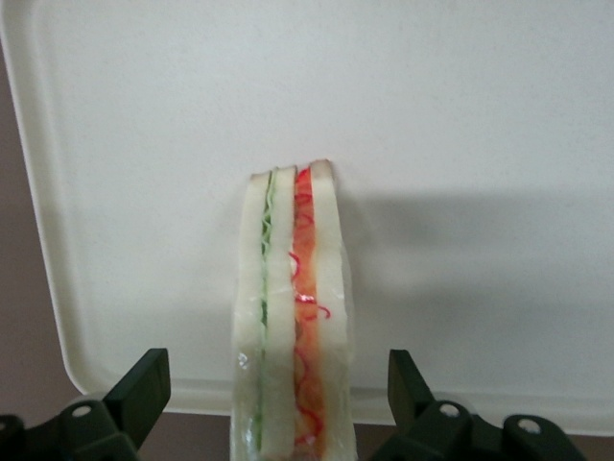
closer to camera: the spot at (x=137, y=78) or the spot at (x=264, y=227)? Use a full sentence.
Comparing the spot at (x=137, y=78) with the spot at (x=264, y=227), the nearer to the camera is the spot at (x=264, y=227).
How much distance separates the camera from the spot at (x=343, y=349)? Use a full sentence.
The spot at (x=343, y=349) has a depth from the camera of 14.1 centimetres.
So is the tray floor at (x=460, y=143) further from the camera than 10 centimetres, would you say?
yes
Distance from the tray floor at (x=460, y=143) to the spot at (x=549, y=443)? Use a full sentence.
Measured point to point, the spot at (x=549, y=443) and the tray floor at (x=460, y=143) are 15.1 centimetres apart.
how far the spot at (x=137, y=78) from the spot at (x=264, y=227)
Use a full sentence.
Measured in 3D, the distance from the spot at (x=137, y=78) to the spot at (x=264, y=227) is 11.5 centimetres.
How big is the depth gap between the spot at (x=233, y=90) and the spot at (x=549, y=443)? Use a full sentence.
From the camera, the spot at (x=233, y=90) is more distant than the spot at (x=549, y=443) by 11.2 centimetres.
How far away does the spot at (x=105, y=79) sit from the point where this was shot? Tell me briefly.
The depth at the spot at (x=105, y=79) is 20.4 centimetres.
How long would a straight line from the spot at (x=343, y=349) to the spot at (x=105, y=79) be? Use a full sentence.
The estimated distance from the spot at (x=105, y=79) to the spot at (x=343, y=349) is 19.1 centimetres.
